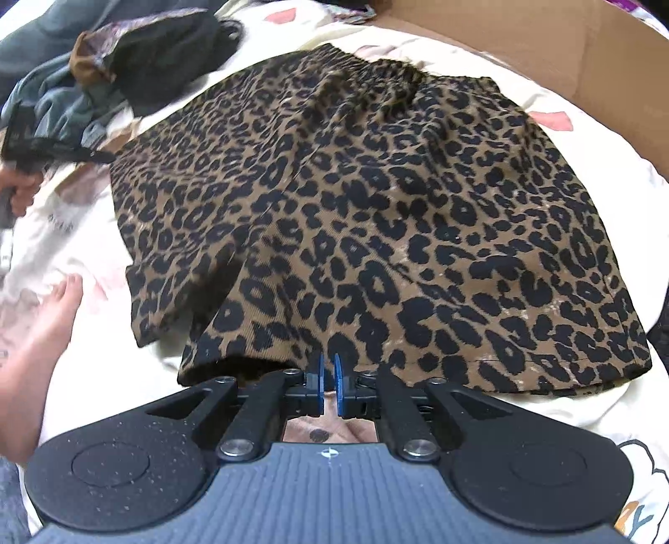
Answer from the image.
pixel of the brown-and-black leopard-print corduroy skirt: (376, 218)
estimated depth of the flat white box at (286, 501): Not in frame
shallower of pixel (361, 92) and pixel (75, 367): Pixel (75, 367)
